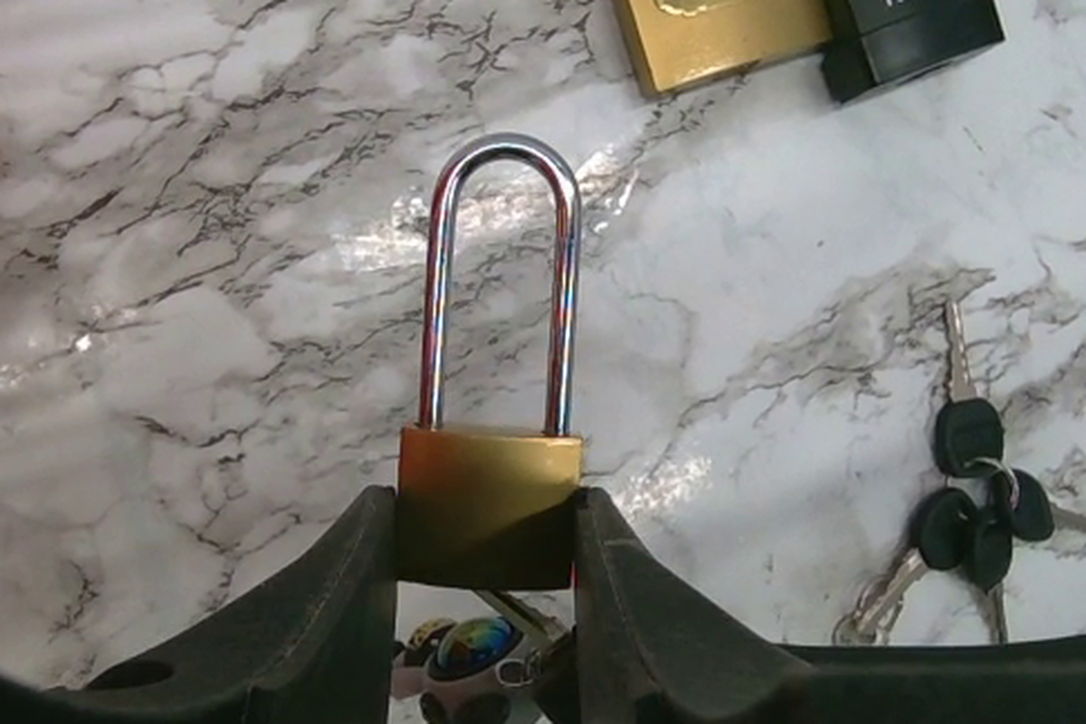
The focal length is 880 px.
Q1. Planning a pinch grasp: is the brass padlock at column 483, row 490 narrower than the 0.99 cm finger gap?
A1. No

Q2. wondering how long the brass padlock at column 483, row 490 is
A2. 7.3 cm

Q3. In terms of depth, which comes first from the camera: the key at column 970, row 434 or the black padlock at column 910, row 10?
A3. The black padlock

Q4. Give me the direct distance from the brass padlock at column 483, row 490 to the key at column 970, row 434.
A4. 23.5 cm

